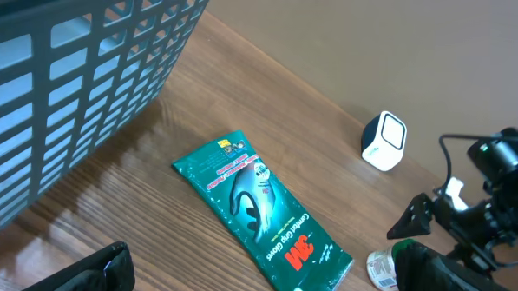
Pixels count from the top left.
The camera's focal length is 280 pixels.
<question>How far is the grey grid laterally from where the fingertips are?
A: 19.1 centimeters right
B: 19.1 centimeters left</question>
<answer>B: 19.1 centimeters left</answer>
<question>Measured only along the gripper's pointing direction, how far away from the fingertips is the grey grid?
A: 27.4 centimeters
B: 12.6 centimeters
C: 18.6 centimeters
D: 40.5 centimeters</question>
<answer>B: 12.6 centimeters</answer>
